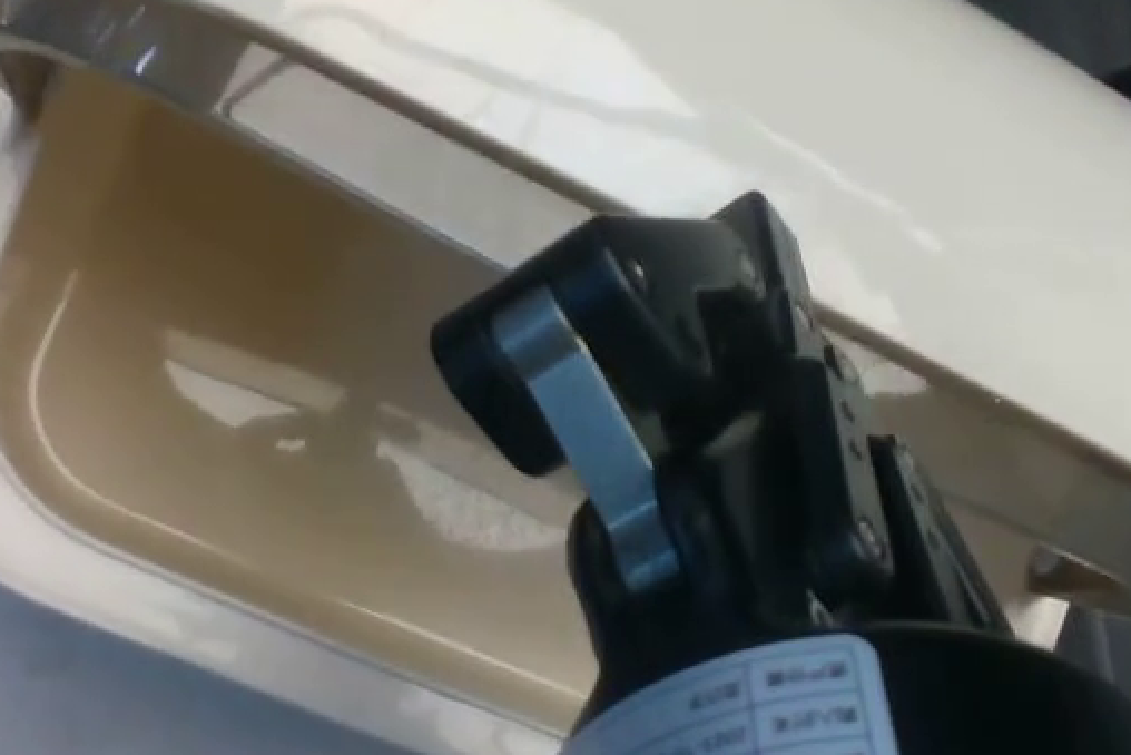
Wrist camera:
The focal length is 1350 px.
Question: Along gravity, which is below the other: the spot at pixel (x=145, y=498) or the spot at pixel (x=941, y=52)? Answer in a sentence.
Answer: The spot at pixel (x=145, y=498) is lower.

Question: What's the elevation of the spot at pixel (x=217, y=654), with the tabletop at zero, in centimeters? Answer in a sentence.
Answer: It's 13.4 cm up.

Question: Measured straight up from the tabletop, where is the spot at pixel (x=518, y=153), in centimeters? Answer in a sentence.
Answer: Its height is 25.6 cm.

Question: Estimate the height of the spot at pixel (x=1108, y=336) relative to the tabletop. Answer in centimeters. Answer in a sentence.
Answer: Its height is 24.7 cm.

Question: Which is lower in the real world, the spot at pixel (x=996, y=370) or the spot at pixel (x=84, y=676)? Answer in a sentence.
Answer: It's the spot at pixel (x=84, y=676).

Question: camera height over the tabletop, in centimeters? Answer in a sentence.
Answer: The camera is at 49.7 cm.

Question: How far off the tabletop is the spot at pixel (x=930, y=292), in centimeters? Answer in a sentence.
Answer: It's 25.3 cm up.

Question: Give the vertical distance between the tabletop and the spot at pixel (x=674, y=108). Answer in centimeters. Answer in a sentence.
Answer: It's 25.4 cm up.

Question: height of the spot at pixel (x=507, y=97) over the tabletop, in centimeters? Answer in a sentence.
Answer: It's 25.6 cm up.

